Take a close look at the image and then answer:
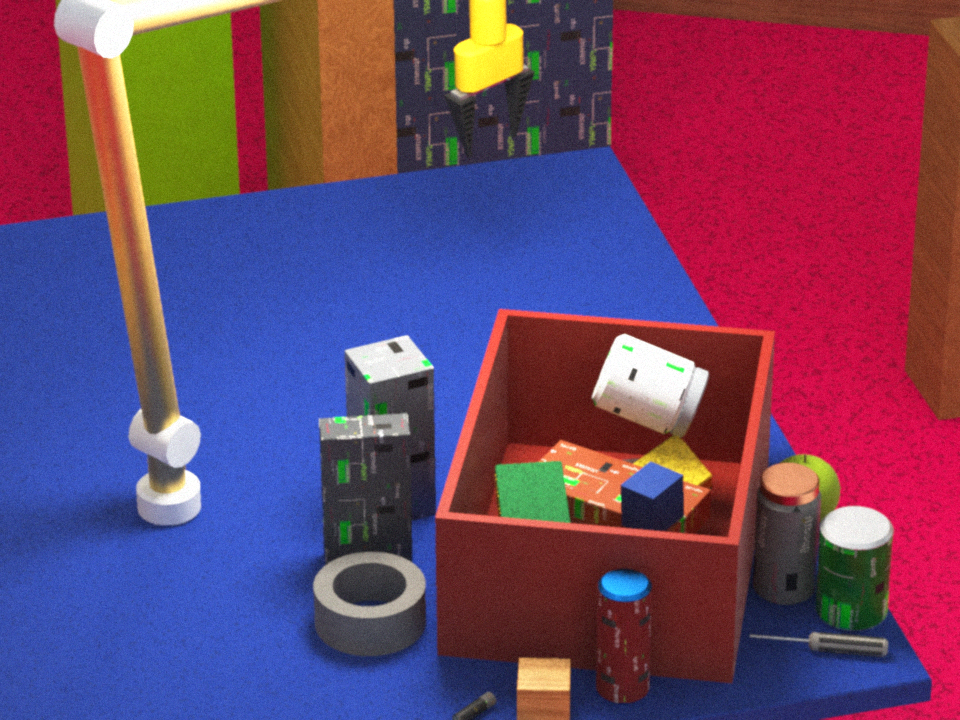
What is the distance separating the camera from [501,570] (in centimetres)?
332.5

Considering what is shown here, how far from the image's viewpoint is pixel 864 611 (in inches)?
134.13

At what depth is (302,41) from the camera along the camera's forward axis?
4.809 meters

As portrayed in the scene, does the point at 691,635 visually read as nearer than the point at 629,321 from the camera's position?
Yes

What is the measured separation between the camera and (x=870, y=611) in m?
3.410

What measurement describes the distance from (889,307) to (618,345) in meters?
2.060

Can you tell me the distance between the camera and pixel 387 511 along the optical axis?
11.401ft

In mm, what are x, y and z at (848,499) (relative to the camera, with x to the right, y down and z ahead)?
(554, 210, 5033)

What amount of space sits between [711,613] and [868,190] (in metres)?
2.618

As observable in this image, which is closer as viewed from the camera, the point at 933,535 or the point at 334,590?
the point at 334,590

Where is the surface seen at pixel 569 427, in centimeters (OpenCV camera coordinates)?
(9.9, 7.4, 369.1)

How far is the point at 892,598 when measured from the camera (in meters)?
4.821

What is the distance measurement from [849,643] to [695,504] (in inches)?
8.31

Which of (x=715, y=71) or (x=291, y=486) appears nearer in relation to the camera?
(x=291, y=486)

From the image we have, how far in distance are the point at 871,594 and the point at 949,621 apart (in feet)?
4.622

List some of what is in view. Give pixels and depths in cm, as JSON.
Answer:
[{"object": "jar", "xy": [650, 386], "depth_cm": 349.7}]

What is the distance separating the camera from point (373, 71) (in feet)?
15.492

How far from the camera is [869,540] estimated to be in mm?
3370
